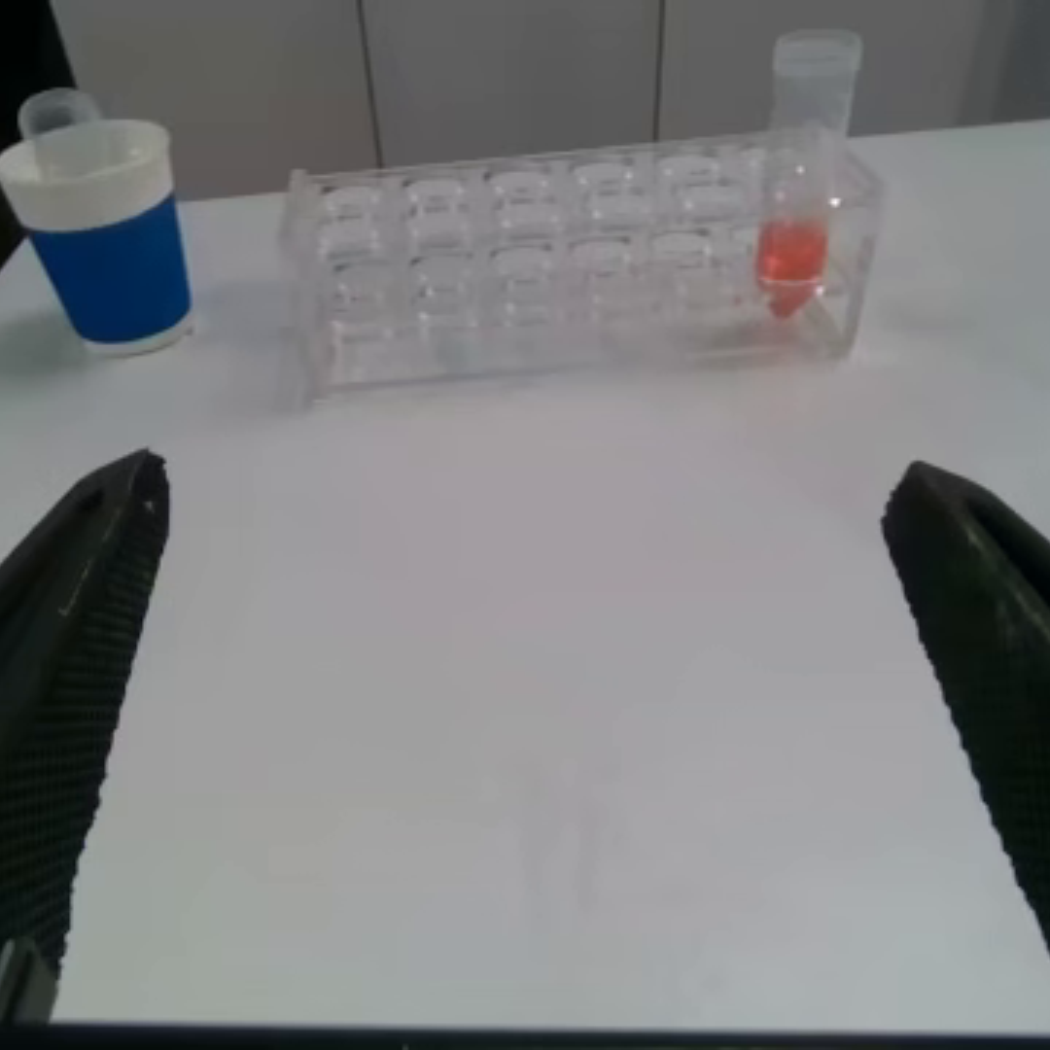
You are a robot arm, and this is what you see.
- Tell me how wide the blue paper cup is. In cm, please. Just the number.
= 6.4
- length the blue paper cup please
In cm, please. Just the number.
= 10.6
